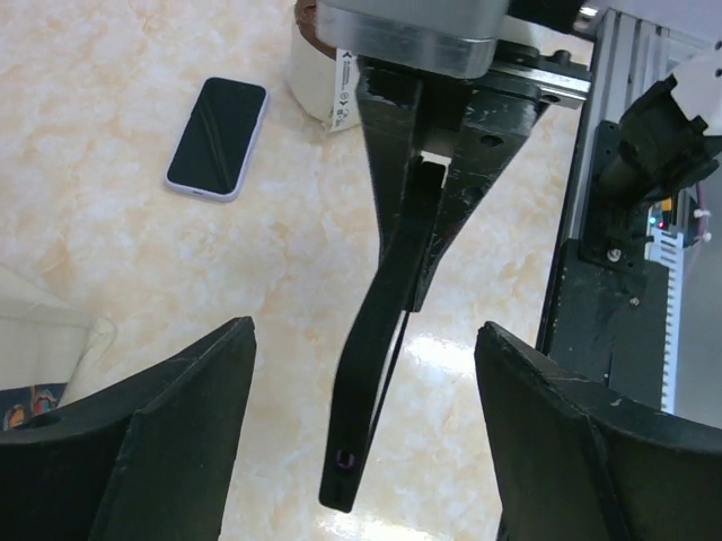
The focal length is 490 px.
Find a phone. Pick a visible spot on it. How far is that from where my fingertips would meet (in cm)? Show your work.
Where the fingertips would meet: at (359, 334), depth ≈ 14.9 cm
Phone: at (213, 149), depth ≈ 50.8 cm
Forward = object depth − fingertip depth = 50.8 − 14.9 = 35.9 cm
Right of the fingertips ≈ -15.3 cm
Down from the fingertips ≈ -14.6 cm
Distance = √(forward² + right² + down²) = √(35.9² + (-15.3)² + (-14.6)²) = 41.7 cm
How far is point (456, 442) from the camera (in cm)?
43.2
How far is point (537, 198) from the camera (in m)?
0.546
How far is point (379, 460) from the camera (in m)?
0.419
